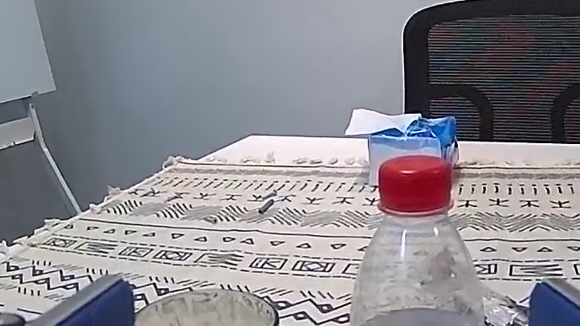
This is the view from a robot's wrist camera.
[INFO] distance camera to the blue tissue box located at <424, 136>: 809 mm.
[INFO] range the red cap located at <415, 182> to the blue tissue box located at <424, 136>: 551 mm.
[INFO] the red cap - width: 31 mm.
